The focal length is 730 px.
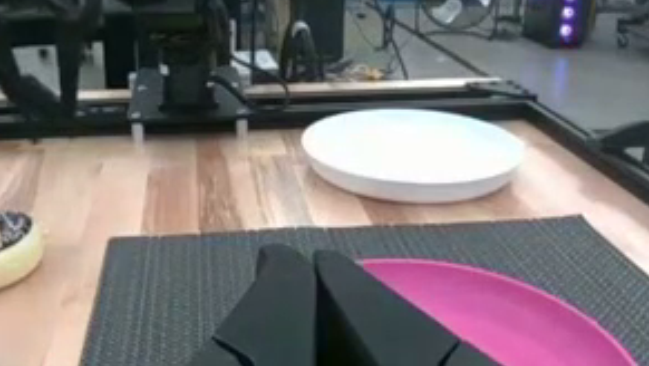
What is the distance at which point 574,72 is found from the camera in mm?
3763

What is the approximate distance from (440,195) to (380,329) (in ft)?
1.676

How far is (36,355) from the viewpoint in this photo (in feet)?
1.273

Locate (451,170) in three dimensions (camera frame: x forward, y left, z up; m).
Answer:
(0.620, -0.103, 0.011)

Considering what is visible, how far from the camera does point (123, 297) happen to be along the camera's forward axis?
0.447 m

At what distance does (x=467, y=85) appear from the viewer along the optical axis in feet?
2.802

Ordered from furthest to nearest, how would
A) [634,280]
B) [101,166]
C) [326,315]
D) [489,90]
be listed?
1. [489,90]
2. [101,166]
3. [634,280]
4. [326,315]

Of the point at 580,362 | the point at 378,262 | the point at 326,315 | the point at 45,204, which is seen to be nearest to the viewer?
the point at 326,315

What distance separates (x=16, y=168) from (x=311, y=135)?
0.273 metres

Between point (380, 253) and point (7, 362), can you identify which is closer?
point (7, 362)

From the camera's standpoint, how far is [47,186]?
0.606 metres

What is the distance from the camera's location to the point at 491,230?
54.8 cm

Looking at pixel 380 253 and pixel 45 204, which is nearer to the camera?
pixel 380 253

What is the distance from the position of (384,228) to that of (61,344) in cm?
24.9

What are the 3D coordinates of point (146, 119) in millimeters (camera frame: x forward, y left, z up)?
(717, 180, 64)

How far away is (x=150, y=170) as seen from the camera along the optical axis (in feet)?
2.119

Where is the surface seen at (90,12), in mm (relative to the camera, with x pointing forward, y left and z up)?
(408, 137, 99)

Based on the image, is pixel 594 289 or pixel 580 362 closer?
pixel 580 362

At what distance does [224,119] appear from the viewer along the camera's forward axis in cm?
74.2

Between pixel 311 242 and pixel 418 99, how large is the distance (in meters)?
0.366

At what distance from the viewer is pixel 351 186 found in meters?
0.604

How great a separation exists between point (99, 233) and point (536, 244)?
31.4 cm

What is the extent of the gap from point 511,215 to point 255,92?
0.350 metres
